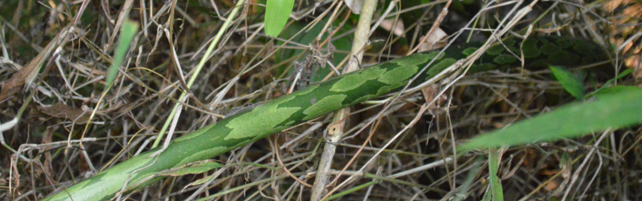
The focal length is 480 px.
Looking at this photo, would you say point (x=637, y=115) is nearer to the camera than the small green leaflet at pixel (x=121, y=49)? yes
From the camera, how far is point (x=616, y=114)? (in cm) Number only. 33.4
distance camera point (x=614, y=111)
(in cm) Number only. 33.5
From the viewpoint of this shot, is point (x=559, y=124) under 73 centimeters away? yes
